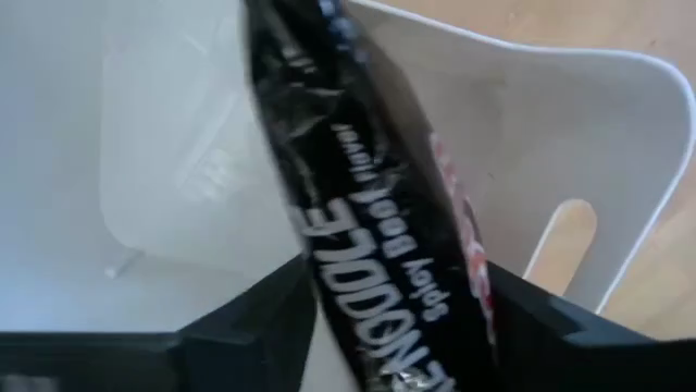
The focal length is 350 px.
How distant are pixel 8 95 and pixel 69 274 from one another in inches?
3.48

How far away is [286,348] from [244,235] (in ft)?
0.369

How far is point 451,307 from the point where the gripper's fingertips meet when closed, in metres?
0.043

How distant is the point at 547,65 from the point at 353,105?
0.128 m

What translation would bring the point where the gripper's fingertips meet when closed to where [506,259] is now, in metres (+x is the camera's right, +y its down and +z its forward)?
(0.074, 0.014, 0.082)

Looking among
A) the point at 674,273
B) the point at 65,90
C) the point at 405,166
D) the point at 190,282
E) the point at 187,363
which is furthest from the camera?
the point at 674,273

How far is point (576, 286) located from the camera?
20.1cm

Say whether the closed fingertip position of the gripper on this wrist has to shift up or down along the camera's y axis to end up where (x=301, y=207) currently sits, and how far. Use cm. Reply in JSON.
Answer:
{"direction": "up", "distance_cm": 1.8}

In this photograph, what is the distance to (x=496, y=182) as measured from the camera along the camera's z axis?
175 mm

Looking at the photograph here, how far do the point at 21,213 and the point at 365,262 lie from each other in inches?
7.47

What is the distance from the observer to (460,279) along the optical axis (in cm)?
6.8

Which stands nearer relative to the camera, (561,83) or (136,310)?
(561,83)

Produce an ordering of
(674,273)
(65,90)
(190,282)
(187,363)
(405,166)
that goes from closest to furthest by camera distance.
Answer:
(187,363) < (405,166) < (65,90) < (190,282) < (674,273)

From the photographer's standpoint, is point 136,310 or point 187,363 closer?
point 187,363

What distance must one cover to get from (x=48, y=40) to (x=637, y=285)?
32.0 cm

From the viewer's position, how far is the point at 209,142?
0.526 feet

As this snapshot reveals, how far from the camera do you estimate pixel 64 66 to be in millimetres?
146

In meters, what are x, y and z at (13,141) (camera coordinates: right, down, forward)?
(-0.150, -0.026, 0.155)

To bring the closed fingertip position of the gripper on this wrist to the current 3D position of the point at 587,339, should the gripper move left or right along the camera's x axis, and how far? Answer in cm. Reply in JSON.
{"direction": "right", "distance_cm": 2.8}

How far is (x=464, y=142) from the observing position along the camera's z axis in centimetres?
16.7

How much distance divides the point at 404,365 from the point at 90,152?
0.546ft

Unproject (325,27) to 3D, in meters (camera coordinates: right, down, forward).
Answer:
(-0.005, -0.031, 0.063)

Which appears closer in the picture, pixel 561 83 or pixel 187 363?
pixel 187 363

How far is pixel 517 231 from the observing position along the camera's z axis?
0.186 meters

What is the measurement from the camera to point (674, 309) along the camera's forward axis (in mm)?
212

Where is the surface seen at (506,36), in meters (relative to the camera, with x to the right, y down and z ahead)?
(0.068, -0.071, 0.152)

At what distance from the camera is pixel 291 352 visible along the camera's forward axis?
0.075 metres
